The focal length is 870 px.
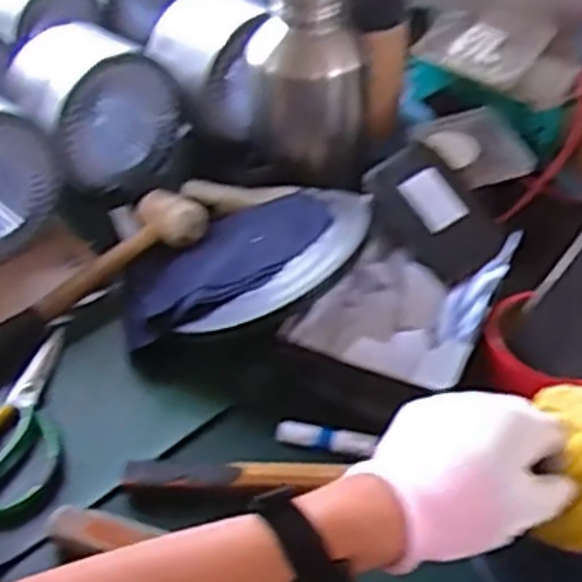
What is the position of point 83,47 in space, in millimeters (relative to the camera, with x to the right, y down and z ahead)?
(-198, -233, 819)

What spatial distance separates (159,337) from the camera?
70.5 cm

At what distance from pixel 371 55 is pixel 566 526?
53.3 cm

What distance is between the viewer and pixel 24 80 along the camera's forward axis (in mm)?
860

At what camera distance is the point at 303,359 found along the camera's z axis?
0.671 metres

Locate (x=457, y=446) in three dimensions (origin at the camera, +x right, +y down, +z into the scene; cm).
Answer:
(9.1, 8.5, 48.4)

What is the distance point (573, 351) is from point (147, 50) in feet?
1.771

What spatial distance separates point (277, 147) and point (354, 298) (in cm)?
23.8

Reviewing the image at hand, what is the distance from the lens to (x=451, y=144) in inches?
34.98

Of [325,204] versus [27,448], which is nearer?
[27,448]

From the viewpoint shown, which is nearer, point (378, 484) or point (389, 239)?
point (378, 484)

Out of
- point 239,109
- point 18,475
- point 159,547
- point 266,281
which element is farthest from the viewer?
point 239,109

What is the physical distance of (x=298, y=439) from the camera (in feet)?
2.160

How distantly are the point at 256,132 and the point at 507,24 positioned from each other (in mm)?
311

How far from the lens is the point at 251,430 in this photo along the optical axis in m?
0.686

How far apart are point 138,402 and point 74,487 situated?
0.315 ft

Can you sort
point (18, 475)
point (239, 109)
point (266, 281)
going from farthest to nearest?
point (239, 109)
point (266, 281)
point (18, 475)

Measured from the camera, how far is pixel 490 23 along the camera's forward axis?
98.6 cm

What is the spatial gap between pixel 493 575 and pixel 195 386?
26.3 cm

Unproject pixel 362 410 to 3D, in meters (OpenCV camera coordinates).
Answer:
(0.054, 0.091, 0.673)

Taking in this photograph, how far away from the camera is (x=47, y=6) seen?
98.5cm

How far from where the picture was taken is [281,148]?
2.922 feet
